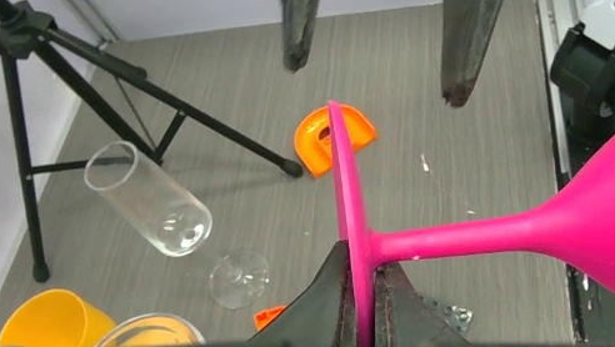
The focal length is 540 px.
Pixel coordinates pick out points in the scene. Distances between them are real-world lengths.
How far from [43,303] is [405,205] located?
37.7 centimetres

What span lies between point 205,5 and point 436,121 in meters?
0.461

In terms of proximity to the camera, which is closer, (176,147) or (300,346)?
(300,346)

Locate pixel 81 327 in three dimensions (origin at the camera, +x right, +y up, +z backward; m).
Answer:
(-0.206, -0.144, -0.524)

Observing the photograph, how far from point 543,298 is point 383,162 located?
0.831 feet

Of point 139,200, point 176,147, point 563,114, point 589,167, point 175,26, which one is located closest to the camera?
point 589,167

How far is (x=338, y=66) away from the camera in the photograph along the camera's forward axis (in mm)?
787

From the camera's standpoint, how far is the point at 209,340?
0.615 meters

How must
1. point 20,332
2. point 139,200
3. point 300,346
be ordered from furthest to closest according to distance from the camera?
point 20,332
point 139,200
point 300,346

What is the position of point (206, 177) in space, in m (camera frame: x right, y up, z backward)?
(-0.131, -0.007, -0.748)

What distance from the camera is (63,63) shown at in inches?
24.06

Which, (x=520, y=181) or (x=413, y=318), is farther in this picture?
(x=520, y=181)

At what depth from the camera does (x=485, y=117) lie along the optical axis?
0.658m

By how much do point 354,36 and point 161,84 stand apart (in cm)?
30.9

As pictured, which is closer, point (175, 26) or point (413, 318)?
point (413, 318)

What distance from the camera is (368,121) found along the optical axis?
2.288 feet

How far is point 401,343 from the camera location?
8.1cm

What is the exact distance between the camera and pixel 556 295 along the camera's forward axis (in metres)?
0.513

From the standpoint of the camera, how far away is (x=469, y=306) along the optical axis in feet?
1.763

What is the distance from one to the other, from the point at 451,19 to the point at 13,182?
2.650 feet

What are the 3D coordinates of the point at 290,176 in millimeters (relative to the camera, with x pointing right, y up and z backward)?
(-19, -5, -705)

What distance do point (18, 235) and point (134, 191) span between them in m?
0.432

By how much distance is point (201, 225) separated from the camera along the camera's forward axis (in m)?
0.542
